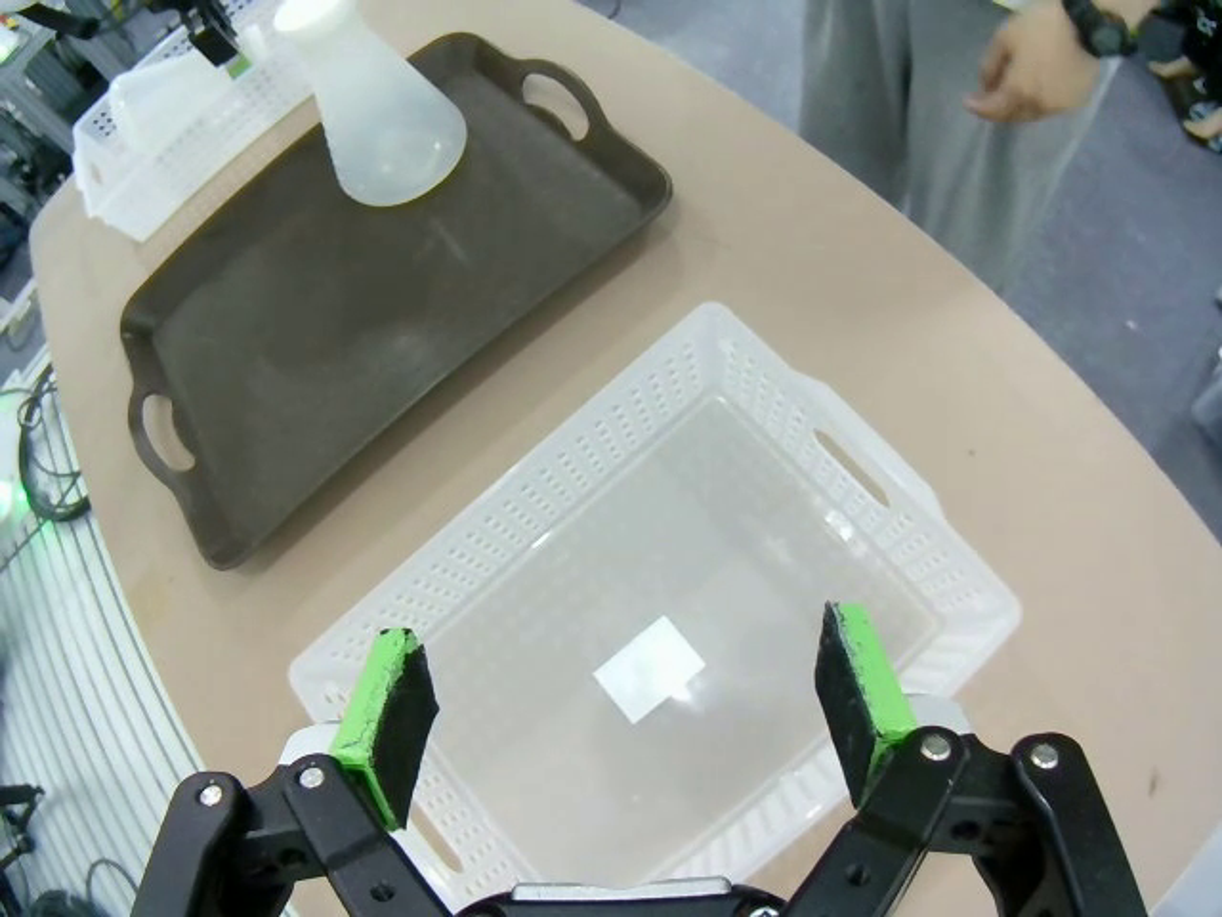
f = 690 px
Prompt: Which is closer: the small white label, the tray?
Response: The small white label

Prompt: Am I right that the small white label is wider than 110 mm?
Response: Nope

